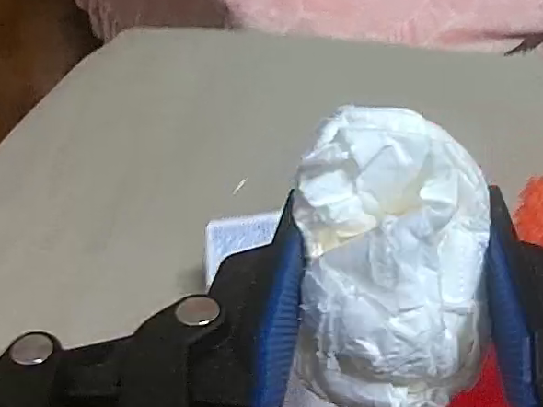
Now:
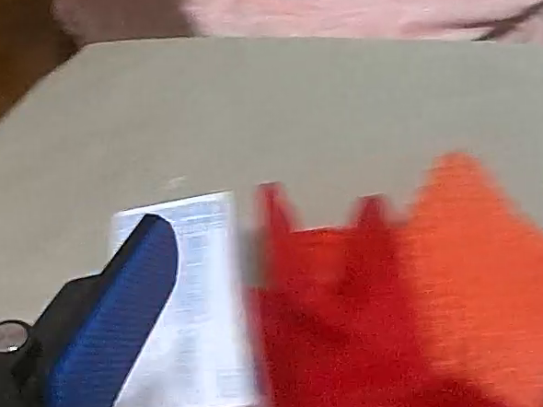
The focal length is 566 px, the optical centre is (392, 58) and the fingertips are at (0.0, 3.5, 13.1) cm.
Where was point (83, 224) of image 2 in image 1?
[146, 222]
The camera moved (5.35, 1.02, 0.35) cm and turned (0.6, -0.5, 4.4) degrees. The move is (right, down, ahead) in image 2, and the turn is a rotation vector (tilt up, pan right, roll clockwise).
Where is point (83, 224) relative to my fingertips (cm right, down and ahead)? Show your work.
Match in image 1: (146, 222)
Lens distortion: too large to triangulate
Depth by eye ≈ 29.6 cm
Right of the camera ≈ -18.8 cm
Down from the camera ≈ 10.1 cm
From the fingertips = (right, down, depth) - fingertips = (-18.8, 10.1, 29.6) - (0.0, 3.5, 13.1) = (-18.8, 6.6, 16.5) cm
Is that point where the fingertips would close? no
